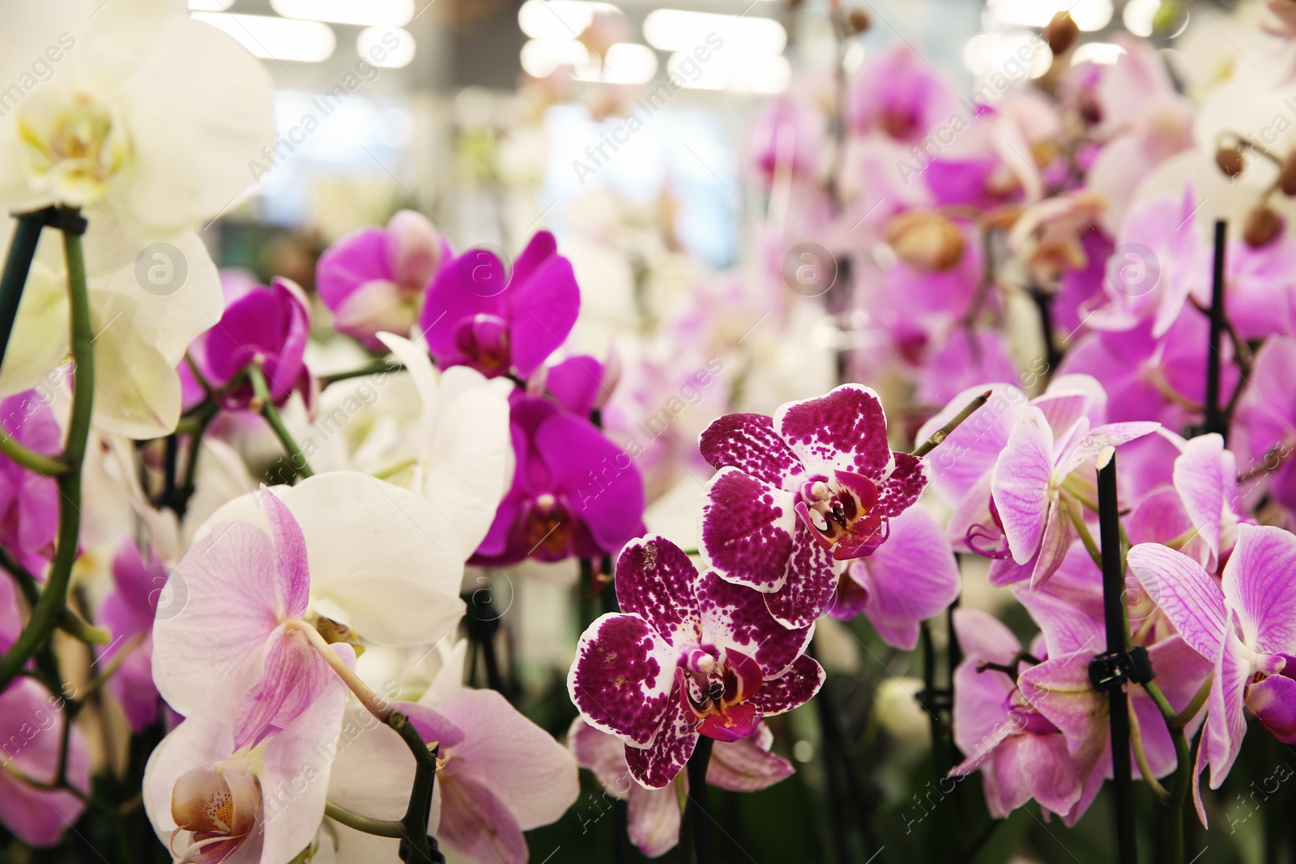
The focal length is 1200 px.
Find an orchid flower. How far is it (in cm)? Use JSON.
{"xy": [301, 596], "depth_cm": 34.5}
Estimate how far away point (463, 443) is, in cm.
38.3
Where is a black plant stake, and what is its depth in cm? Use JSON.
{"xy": [1216, 341], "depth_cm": 45.5}
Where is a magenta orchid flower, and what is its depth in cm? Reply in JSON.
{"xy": [684, 662], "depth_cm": 33.6}
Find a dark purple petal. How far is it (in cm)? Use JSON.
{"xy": [622, 676], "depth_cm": 33.3}
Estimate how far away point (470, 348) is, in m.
0.443
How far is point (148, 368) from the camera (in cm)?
39.2
